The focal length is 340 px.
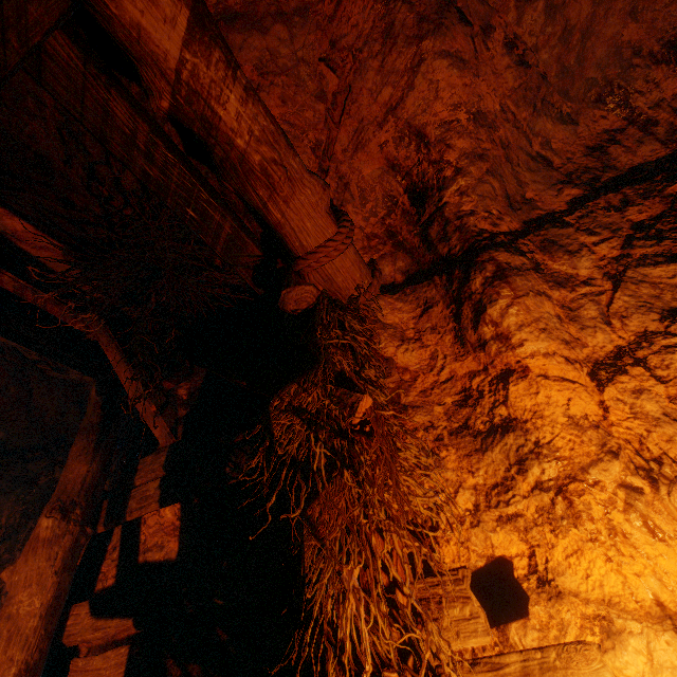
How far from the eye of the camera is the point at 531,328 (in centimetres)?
185

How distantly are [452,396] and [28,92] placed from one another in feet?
10.1

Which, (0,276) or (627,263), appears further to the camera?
(0,276)

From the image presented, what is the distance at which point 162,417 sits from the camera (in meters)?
3.01

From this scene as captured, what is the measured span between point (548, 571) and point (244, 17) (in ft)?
10.5

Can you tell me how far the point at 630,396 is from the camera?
1716 millimetres

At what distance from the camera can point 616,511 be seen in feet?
4.80

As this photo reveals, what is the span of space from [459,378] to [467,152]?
4.63 ft

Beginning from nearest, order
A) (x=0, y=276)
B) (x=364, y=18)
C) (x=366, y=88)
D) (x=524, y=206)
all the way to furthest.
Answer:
(x=364, y=18) → (x=366, y=88) → (x=524, y=206) → (x=0, y=276)

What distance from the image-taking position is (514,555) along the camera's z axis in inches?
64.2

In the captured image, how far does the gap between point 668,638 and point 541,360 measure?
116 cm

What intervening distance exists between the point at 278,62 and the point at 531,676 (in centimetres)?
317

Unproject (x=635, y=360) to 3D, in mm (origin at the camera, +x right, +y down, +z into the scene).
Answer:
(1561, 114, 1781)

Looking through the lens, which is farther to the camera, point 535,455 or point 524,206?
point 524,206

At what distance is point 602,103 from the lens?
2418mm

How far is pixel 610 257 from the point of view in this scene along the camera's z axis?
6.77ft

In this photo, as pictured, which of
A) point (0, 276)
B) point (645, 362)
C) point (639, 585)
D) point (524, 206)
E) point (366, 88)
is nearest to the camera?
point (639, 585)

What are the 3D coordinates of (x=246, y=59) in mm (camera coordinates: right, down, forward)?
(-538, -1640, 1991)

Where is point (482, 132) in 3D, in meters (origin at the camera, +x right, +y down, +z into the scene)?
(0.92, -1.32, 2.16)

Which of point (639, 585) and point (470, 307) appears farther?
point (470, 307)

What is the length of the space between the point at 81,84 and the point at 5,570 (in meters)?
3.20

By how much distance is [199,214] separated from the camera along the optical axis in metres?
2.28

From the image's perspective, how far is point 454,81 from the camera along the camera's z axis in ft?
6.68
